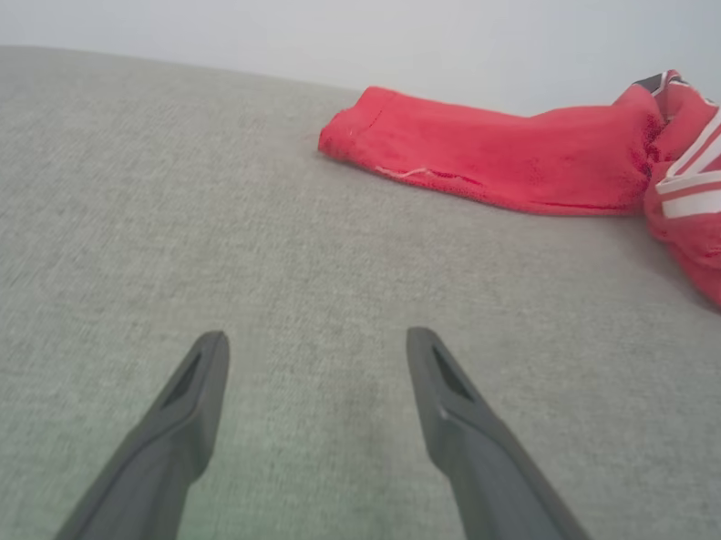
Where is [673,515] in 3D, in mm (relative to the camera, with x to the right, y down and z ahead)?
(96, 76, 143)

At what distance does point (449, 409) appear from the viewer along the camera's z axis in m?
0.079

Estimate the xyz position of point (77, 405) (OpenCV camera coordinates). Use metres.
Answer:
(-0.086, 0.041, 0.129)

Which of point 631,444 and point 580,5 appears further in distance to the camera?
point 580,5

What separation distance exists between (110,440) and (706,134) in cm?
27.5

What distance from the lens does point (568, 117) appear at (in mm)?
239

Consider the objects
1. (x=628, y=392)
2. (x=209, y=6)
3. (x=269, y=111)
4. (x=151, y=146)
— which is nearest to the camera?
(x=628, y=392)

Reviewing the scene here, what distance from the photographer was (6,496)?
11.0 centimetres

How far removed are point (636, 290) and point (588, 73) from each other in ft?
1.520

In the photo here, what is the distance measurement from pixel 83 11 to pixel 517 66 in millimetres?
517

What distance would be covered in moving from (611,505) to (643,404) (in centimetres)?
4.4

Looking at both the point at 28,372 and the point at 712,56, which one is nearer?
the point at 28,372

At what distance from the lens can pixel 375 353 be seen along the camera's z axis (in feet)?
0.526

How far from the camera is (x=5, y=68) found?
0.292 metres

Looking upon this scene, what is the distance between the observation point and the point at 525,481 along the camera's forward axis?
0.219ft

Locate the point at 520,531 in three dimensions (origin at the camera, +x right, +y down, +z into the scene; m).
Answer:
(0.021, 0.035, 0.062)

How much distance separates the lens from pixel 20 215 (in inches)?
7.03

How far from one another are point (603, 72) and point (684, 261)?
449 mm

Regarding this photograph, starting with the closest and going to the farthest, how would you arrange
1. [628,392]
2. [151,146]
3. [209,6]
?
[628,392]
[151,146]
[209,6]

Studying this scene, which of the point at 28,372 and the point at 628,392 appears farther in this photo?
the point at 628,392

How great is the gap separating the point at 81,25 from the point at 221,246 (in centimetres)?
49.7

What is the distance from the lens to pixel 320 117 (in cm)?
28.9

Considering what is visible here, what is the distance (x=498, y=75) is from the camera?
56.7 cm
